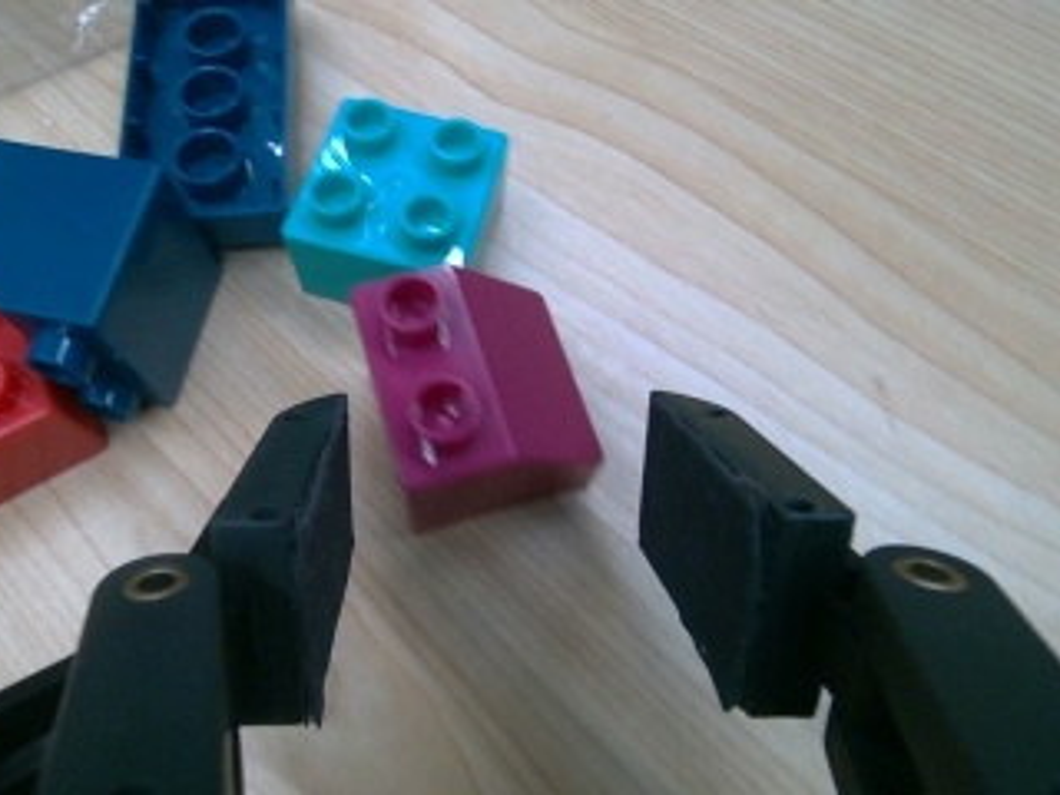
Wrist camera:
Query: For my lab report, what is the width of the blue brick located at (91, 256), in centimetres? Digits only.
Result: 3.1
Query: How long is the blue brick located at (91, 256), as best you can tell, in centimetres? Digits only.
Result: 4.5
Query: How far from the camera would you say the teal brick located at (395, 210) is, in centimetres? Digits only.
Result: 12.0
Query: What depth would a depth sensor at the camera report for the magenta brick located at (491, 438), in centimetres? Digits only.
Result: 9.9
